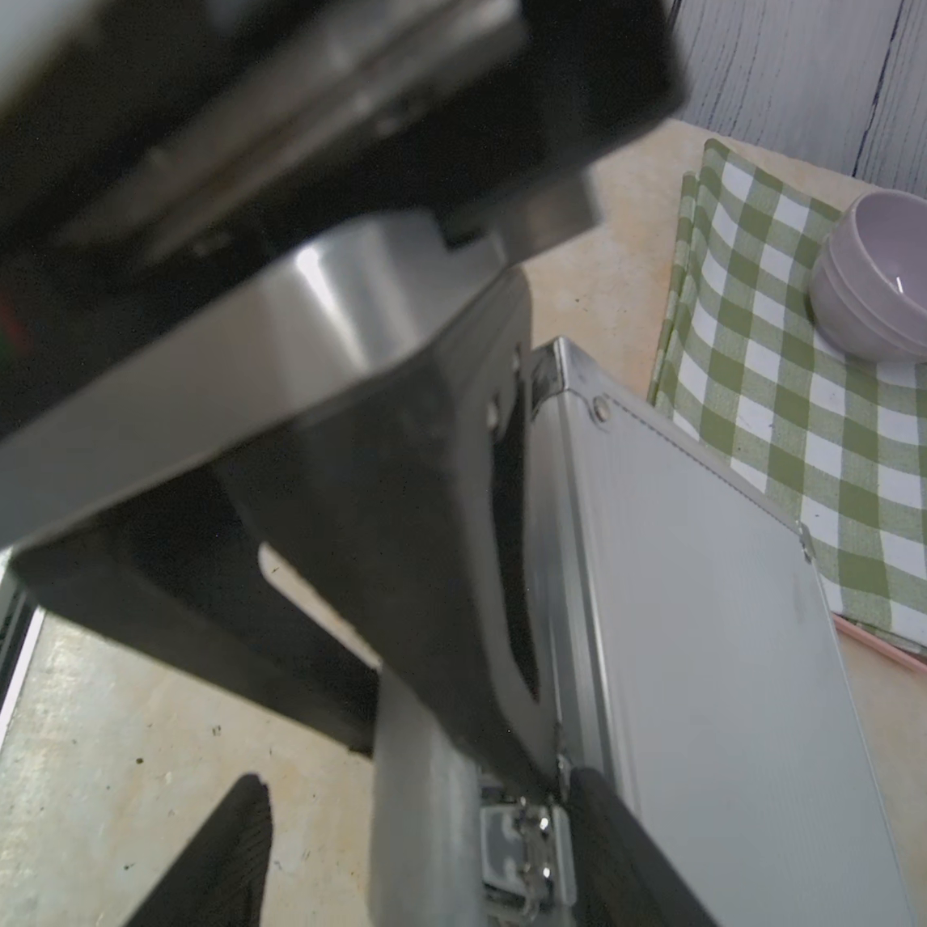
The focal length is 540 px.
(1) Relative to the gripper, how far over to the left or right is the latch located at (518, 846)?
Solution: Right 15 millimetres
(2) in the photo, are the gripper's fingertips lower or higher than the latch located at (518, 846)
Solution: Higher
